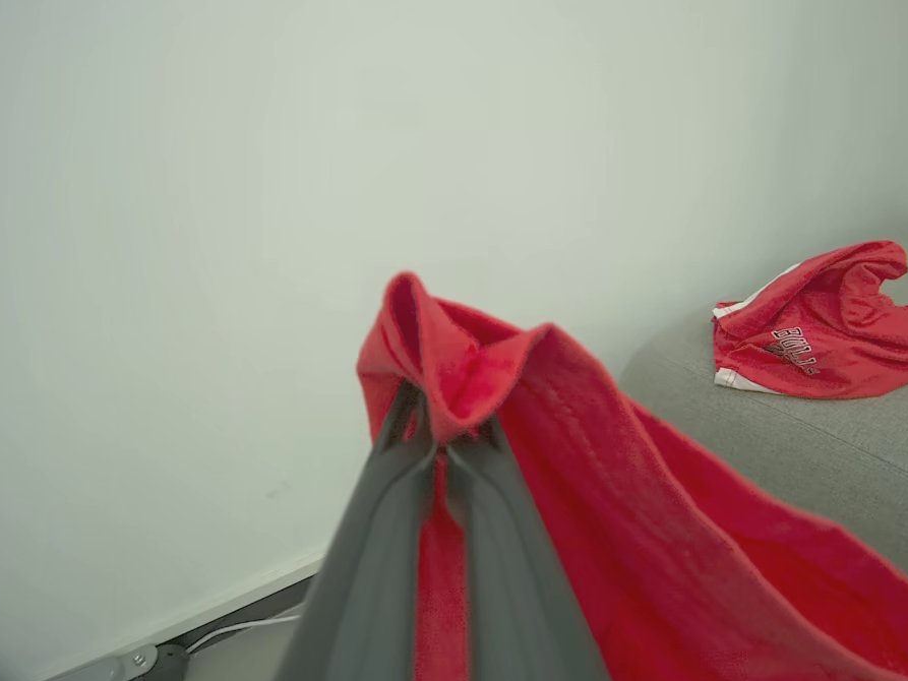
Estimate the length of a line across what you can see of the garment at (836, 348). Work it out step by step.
Actual size ~ 13.0 cm
Edges: (807, 261), (852, 397)
Apparent size = sqrt((852 - 807)**2 + (397 - 261)**2) = 143 px
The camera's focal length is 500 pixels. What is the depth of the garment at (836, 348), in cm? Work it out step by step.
Distance from the camera = focal length * actual size / apparent size = 500 * 13.0 / 143 = 45.5 cm
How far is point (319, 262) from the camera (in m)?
0.546
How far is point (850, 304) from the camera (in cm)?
41.9
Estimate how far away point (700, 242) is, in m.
0.782
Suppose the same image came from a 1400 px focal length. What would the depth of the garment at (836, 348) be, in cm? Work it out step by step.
Distance from the camera = focal length * actual size / apparent size = 1400 * 13.0 / 143 = 127.3 cm
